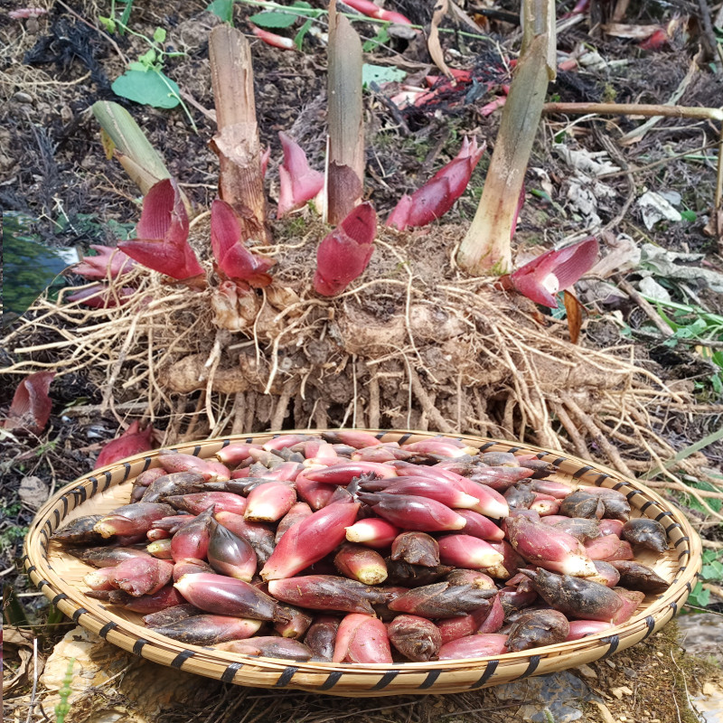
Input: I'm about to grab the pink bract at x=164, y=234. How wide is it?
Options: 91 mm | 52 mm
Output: 52 mm
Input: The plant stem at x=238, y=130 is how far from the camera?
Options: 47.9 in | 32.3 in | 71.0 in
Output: 32.3 in
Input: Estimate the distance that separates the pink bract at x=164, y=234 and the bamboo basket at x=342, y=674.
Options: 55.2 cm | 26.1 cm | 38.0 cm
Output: 38.0 cm
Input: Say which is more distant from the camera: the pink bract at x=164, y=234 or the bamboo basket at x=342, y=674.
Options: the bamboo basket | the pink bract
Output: the pink bract
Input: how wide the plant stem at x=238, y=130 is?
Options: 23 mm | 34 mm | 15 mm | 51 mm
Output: 34 mm
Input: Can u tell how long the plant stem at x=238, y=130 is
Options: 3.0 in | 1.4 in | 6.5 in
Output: 6.5 in
